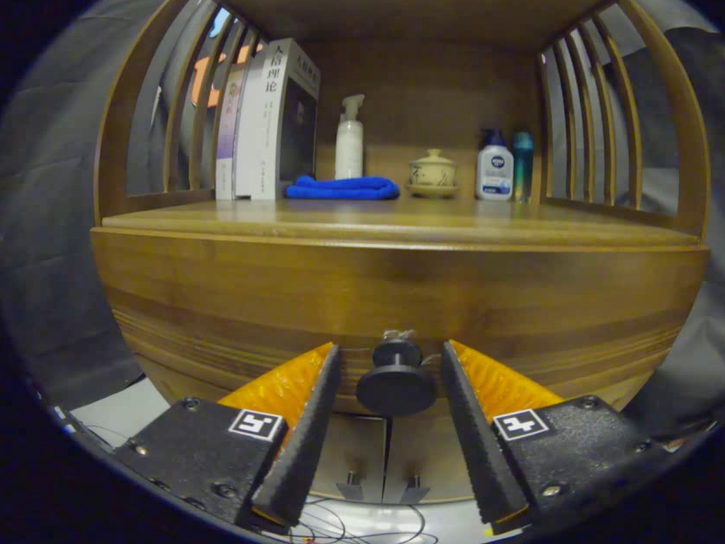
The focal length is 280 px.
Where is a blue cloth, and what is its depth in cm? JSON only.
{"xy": [374, 187], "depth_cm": 32.9}
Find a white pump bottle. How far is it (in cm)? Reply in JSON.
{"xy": [350, 129], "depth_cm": 40.0}
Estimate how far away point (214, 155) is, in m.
0.303
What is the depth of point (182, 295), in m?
0.138
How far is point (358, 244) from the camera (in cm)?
13.4
